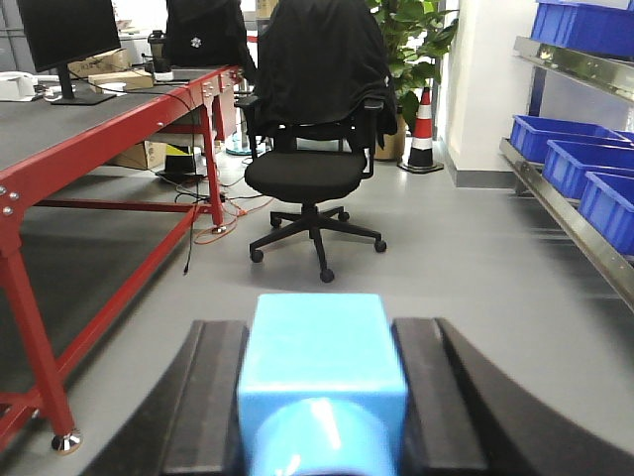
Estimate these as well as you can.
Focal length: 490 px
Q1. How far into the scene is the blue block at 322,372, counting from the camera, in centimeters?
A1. Around 8.7 centimeters.

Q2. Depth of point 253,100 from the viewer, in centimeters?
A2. About 215.4 centimeters from the camera.

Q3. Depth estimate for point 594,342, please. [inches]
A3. About 66.6 inches from the camera.

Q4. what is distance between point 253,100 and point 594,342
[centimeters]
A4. About 161.2 centimeters.

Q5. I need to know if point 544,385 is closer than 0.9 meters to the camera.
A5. No

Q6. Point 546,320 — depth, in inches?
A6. The depth is 71.1 inches.

